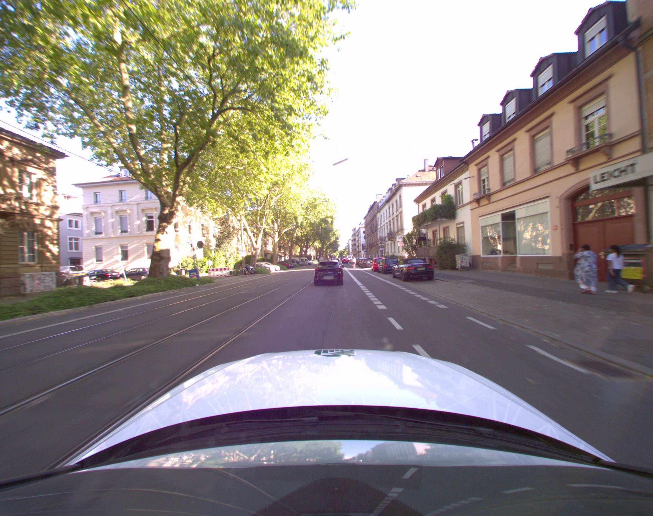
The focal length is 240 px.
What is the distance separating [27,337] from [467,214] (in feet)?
74.5

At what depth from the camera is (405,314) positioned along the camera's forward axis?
653cm

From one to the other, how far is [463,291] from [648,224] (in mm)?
5890

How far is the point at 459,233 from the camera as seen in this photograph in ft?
67.9

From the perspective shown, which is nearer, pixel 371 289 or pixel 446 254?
pixel 371 289

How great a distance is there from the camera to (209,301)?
974 cm

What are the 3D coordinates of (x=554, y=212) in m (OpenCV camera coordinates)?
(10.50, -2.03, 11.50)

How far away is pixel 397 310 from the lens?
275 inches

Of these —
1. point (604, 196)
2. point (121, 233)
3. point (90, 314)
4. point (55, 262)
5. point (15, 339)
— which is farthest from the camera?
point (121, 233)

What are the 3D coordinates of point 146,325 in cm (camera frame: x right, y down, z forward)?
(-480, 176, 635)

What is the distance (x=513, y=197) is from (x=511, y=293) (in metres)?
8.51

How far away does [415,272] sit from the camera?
14.3 meters

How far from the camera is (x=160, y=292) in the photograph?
46.3ft

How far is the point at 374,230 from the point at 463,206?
45500mm

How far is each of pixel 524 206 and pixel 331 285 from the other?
11.4 meters

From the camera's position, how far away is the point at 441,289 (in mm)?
10705

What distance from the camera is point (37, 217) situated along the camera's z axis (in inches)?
693

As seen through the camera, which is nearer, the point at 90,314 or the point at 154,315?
the point at 154,315

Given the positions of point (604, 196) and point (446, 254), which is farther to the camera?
point (446, 254)

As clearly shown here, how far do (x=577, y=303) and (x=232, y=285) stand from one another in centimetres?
1674

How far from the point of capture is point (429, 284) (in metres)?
12.6

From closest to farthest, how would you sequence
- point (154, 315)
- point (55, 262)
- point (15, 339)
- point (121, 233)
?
1. point (15, 339)
2. point (154, 315)
3. point (55, 262)
4. point (121, 233)

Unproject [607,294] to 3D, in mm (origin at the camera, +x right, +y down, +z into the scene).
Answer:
(8112, 1101, 7180)
